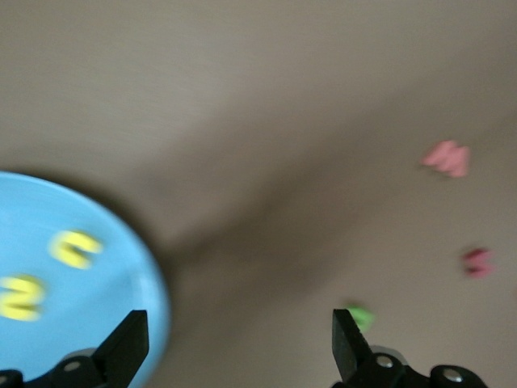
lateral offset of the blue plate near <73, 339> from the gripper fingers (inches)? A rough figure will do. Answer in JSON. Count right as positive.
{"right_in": -5}
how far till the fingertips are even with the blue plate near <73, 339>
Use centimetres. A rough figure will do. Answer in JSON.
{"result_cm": 7}
